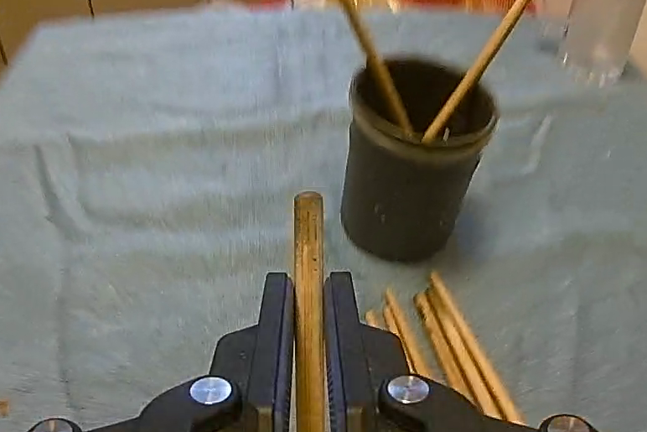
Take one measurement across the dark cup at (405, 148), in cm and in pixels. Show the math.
Actual size ~ 12.1 cm
Opposite edges: (362, 251), (441, 63)
Apparent size = sqrt((441 - 362)**2 + (251 - 63)**2) = 204 px
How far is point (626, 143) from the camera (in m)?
0.405
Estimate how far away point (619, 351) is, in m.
0.255
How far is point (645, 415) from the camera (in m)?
0.221
